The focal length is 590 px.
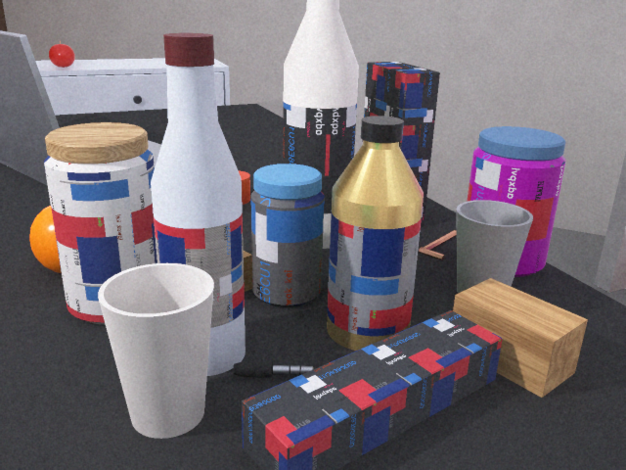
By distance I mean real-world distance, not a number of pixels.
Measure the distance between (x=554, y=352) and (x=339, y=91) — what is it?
12.25 inches

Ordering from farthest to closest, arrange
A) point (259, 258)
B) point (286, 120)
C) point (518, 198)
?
point (286, 120), point (518, 198), point (259, 258)

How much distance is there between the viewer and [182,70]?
0.36 metres

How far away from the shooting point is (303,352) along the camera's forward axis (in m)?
0.46

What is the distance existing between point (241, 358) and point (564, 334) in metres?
0.23

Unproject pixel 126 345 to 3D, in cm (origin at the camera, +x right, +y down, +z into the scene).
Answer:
(-10.5, 6.2, 33.4)

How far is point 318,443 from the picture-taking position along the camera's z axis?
327mm

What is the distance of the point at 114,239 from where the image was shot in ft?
1.48

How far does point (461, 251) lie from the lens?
52.4 cm

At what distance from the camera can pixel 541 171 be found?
0.54 metres

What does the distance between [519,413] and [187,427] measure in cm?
21.9

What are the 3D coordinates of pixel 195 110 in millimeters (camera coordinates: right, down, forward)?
(-73, -77, 365)

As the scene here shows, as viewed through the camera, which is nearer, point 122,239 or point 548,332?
point 548,332

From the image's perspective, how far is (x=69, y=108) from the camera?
1.86m

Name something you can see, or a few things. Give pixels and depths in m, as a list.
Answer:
- bottle (374,239): 0.421 m
- hex key (434,245): 0.640 m
- jar (287,234): 0.484 m

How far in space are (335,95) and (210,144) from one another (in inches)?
9.08

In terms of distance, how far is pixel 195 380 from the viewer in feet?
1.18

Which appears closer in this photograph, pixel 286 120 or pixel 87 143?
pixel 87 143
